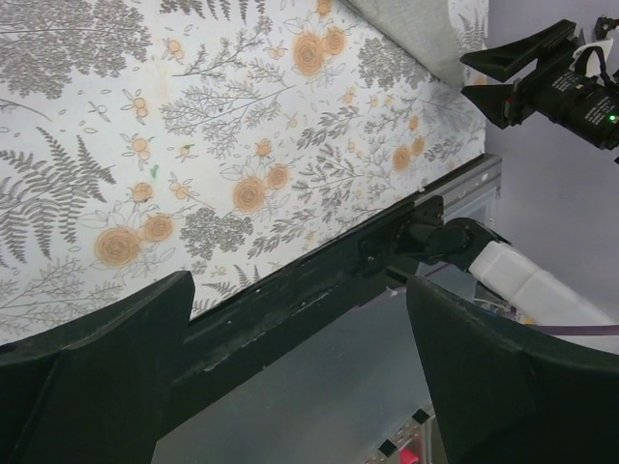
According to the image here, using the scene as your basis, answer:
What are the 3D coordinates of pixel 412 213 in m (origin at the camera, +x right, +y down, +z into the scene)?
(0.179, -0.036, 0.615)

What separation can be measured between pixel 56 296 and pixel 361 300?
16.40 inches

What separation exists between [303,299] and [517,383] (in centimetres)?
46.3

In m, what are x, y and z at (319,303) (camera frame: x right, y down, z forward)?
(0.026, 0.097, 0.549)

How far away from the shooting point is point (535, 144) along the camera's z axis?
2.240 ft

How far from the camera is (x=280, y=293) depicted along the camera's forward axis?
50.3 centimetres

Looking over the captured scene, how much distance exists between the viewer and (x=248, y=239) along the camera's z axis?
0.447 meters

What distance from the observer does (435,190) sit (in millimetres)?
647

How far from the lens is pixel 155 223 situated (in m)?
0.375

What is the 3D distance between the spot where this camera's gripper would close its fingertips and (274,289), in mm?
351

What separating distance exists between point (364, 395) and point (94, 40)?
660 millimetres

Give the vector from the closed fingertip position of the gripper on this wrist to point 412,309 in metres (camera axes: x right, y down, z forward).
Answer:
(0.042, 0.010, -0.009)

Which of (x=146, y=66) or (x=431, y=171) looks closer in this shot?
(x=146, y=66)

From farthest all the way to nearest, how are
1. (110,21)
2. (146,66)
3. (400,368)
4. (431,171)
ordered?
(400,368) > (431,171) > (146,66) > (110,21)

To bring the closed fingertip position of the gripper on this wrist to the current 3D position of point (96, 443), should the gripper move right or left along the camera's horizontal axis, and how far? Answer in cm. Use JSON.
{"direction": "left", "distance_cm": 4.3}

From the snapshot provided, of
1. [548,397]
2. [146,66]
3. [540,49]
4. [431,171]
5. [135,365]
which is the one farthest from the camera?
[431,171]

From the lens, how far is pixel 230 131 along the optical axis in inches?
15.60

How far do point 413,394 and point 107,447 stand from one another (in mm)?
829

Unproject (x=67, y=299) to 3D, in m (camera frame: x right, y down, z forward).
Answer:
(-0.216, 0.058, 0.345)

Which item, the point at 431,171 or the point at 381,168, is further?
the point at 431,171

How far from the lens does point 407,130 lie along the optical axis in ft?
1.843

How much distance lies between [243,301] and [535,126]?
598mm

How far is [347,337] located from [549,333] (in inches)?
11.21

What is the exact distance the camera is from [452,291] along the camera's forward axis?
77.7cm

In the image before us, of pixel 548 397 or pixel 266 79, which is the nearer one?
pixel 548 397

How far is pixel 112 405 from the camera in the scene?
0.285ft

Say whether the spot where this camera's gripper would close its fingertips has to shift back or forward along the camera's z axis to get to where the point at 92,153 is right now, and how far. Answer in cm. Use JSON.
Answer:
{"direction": "forward", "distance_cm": 17.6}
